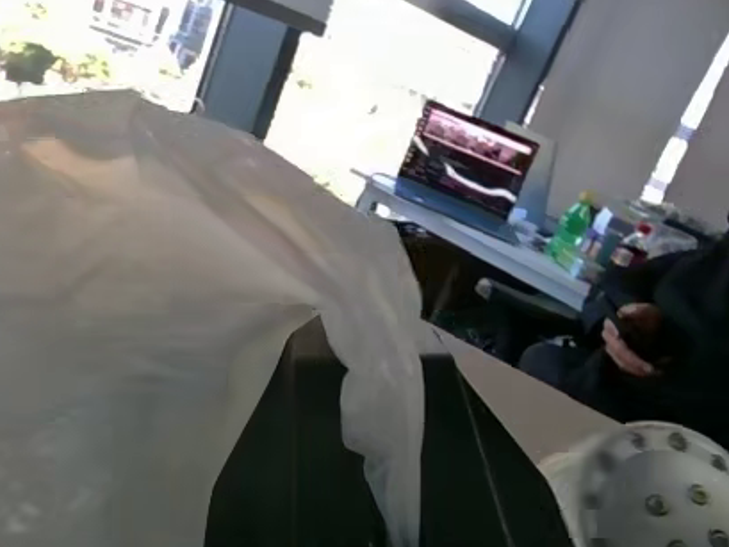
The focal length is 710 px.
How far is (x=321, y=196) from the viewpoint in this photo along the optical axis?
0.092m

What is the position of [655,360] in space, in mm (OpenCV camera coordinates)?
(389, 119, 993)

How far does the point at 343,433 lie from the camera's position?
67 millimetres

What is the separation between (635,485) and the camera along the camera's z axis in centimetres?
23.9

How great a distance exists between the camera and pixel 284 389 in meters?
0.071

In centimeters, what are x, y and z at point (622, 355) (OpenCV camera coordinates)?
(33.9, 10.9, 97.1)

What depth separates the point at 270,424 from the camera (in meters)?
0.068

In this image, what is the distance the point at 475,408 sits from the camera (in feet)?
0.230

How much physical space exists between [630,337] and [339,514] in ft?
3.263

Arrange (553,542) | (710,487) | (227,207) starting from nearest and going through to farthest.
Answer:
1. (553,542)
2. (227,207)
3. (710,487)

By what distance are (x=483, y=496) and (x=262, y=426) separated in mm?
21

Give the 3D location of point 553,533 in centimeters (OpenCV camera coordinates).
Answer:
(1.6, 2.3, 6.2)

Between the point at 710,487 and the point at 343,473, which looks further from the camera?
the point at 710,487

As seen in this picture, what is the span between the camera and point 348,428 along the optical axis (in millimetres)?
67

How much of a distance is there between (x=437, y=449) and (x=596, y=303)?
1.122 m

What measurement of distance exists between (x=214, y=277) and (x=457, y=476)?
48mm

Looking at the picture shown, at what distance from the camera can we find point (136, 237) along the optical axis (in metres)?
0.102

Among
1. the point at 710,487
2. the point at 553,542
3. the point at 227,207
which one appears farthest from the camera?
the point at 710,487

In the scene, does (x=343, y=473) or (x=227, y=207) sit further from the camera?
(x=227, y=207)

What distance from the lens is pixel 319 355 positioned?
0.074m

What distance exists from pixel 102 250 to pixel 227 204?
2.3 cm

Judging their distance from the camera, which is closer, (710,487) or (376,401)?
(376,401)
